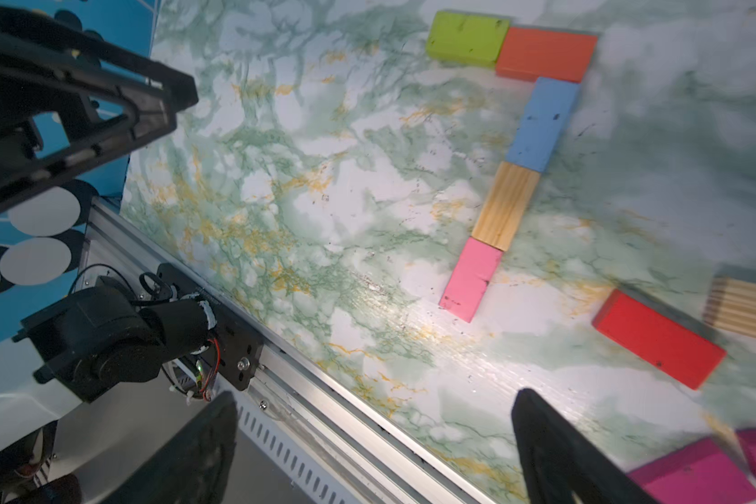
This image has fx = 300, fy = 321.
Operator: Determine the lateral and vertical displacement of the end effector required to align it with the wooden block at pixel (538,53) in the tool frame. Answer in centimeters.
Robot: Aligning the claw with the wooden block at pixel (538,53) in the gripper's frame takes 12.4 centimeters right and 10.0 centimeters up.
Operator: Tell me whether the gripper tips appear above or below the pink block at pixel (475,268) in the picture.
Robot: In the picture, the gripper tips are below the pink block at pixel (475,268).
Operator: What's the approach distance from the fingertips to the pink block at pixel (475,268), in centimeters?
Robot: The pink block at pixel (475,268) is 14.5 centimeters ahead.
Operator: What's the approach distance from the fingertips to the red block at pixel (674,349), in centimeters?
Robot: The red block at pixel (674,349) is 8.1 centimeters ahead.
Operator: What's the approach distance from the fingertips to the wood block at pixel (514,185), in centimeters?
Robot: The wood block at pixel (514,185) is 16.1 centimeters ahead.
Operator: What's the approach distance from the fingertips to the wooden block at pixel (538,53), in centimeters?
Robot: The wooden block at pixel (538,53) is 19.4 centimeters ahead.
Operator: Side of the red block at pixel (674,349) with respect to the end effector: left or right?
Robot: Right, I think.
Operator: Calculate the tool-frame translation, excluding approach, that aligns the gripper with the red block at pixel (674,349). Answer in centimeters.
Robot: To line the gripper up with the red block at pixel (674,349) in its own frame, it should move 19.4 centimeters right and 5.9 centimeters down.
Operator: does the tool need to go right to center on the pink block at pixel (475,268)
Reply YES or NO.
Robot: YES.
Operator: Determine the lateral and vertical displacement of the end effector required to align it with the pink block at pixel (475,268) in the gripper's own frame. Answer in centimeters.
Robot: The sideways and vertical offset from the gripper's axis to the pink block at pixel (475,268) is 8.5 centimeters right and 4.3 centimeters down.
